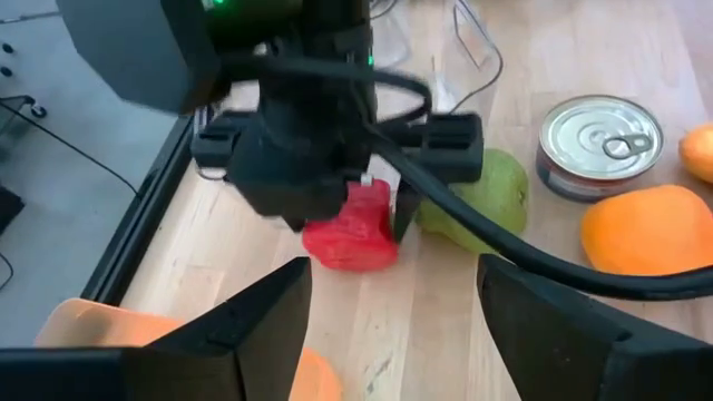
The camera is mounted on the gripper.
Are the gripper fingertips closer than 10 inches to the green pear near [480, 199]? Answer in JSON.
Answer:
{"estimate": true}
